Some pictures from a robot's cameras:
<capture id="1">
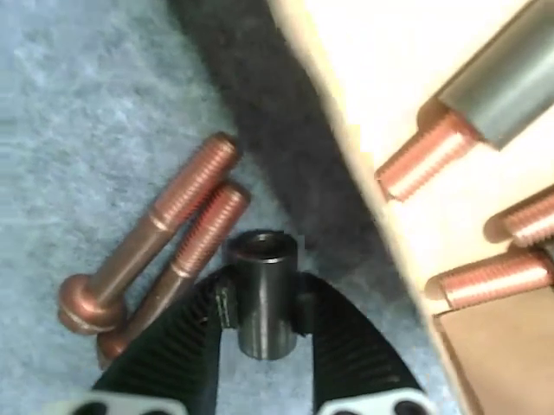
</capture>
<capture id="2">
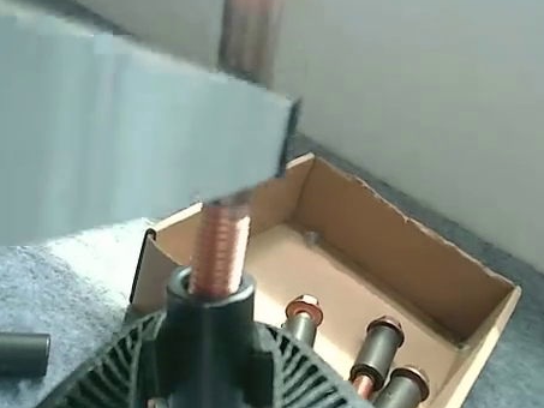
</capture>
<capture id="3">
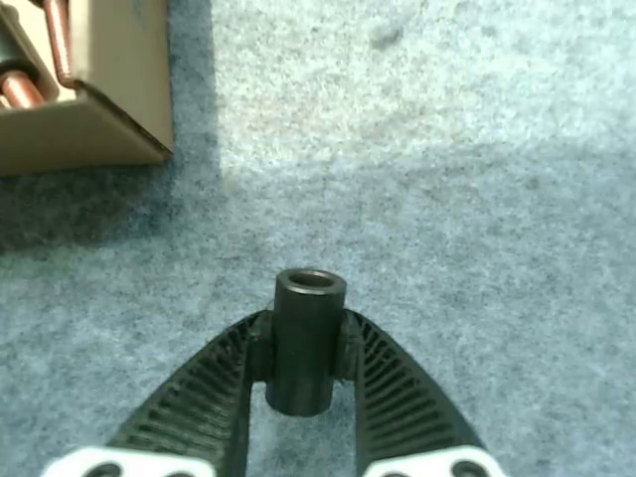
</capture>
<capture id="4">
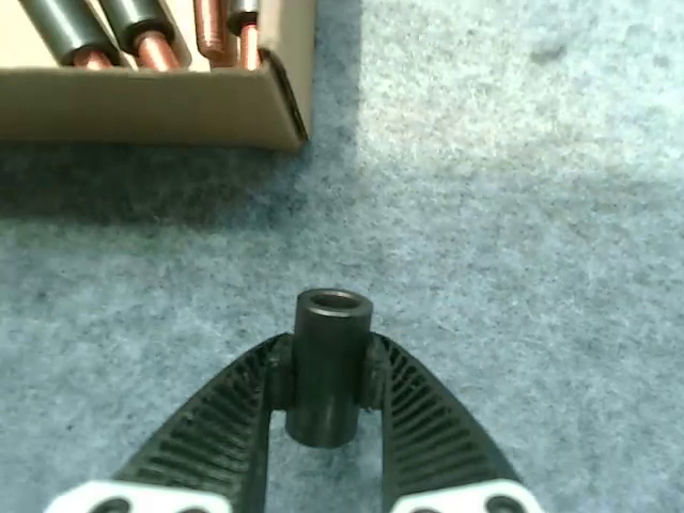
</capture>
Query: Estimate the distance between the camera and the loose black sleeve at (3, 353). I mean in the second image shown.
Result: ~21.6 cm
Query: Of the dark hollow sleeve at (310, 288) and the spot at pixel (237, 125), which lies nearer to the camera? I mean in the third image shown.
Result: the dark hollow sleeve at (310, 288)
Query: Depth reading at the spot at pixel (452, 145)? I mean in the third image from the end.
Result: ~44.7 cm
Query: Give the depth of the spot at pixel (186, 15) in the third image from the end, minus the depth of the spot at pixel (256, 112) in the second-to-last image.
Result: 37.7 cm
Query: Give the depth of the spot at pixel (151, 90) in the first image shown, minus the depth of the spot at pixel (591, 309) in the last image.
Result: -5.0 cm
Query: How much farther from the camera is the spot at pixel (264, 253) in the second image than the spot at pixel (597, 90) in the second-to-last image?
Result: 19.3 cm
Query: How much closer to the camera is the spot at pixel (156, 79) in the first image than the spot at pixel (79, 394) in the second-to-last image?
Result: 5.2 cm
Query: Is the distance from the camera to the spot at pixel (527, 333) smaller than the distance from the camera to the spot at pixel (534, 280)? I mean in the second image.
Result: yes
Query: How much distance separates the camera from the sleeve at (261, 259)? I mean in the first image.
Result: ~9.9 cm
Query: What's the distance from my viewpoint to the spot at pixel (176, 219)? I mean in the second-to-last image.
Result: ~15.2 cm
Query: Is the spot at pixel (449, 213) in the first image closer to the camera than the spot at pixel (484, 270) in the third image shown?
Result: yes
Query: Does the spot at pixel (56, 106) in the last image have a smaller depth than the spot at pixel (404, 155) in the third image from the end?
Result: yes
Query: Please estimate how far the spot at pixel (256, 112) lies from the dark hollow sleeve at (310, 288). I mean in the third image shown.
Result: ~7.4 cm
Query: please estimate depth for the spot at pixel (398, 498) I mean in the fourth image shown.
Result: ~7.6 cm
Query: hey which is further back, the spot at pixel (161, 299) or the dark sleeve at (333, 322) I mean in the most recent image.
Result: the spot at pixel (161, 299)
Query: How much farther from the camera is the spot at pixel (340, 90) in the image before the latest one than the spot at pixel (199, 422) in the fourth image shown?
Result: 6.5 cm
